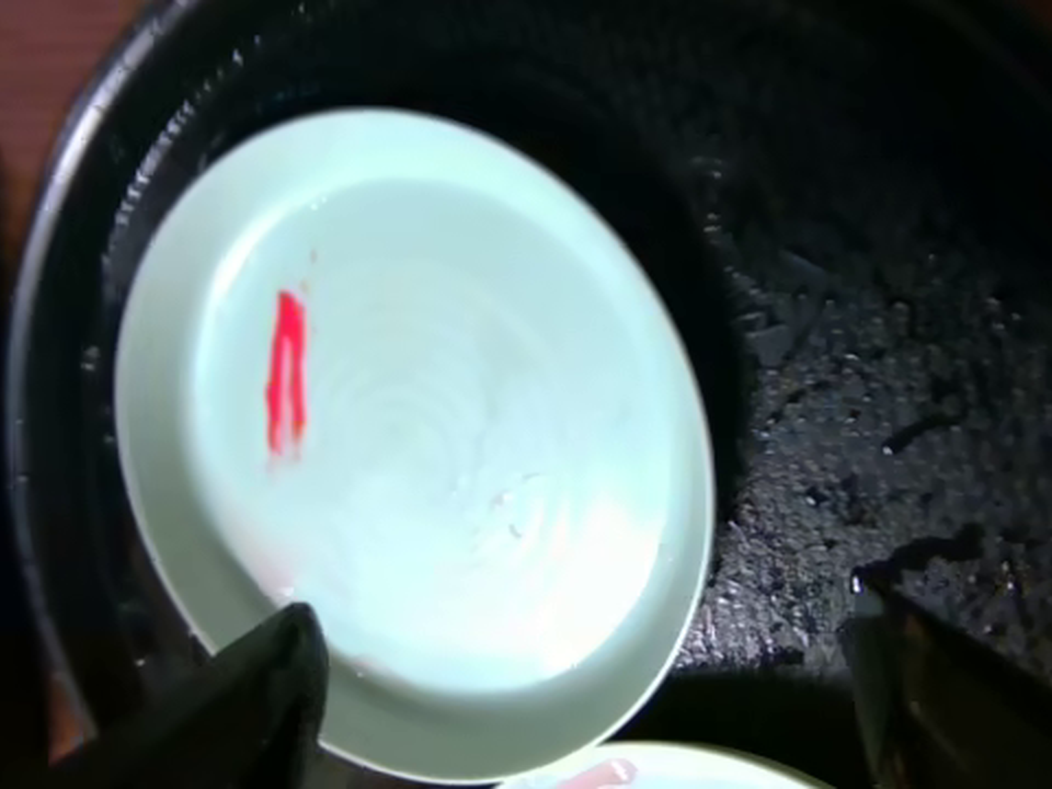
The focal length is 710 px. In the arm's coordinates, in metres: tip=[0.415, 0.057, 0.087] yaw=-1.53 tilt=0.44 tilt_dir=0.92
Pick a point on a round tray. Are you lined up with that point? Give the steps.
Round tray: at (972, 439)
Going straight down, the gripper lands at: (684, 488)
Gap right in the image ≈ 0.063 m
Gap up in the image ≈ 0.014 m
Image right, in the arm's axes = (cos(yaw), sin(yaw)) = (cos(-1.53), sin(-1.53)) = (0.041, -0.999)
Image up, in the arm's axes = (-sin(yaw), cos(yaw)) = (0.999, 0.041)
Move = gap right * image right + gap up * image up = 0.063 * (0.041, -0.999) + 0.014 * (0.999, 0.041) = (0.017, -0.062) m
Target = tip + move = (0.415, 0.057) + (0.017, -0.062) = (0.432, -0.005) m
Length of the move = sqrt(0.017^2 + (-0.062)^2) = 0.064 m
Lined up (within 0.02 m)? 0.064 >= 0.02, so no
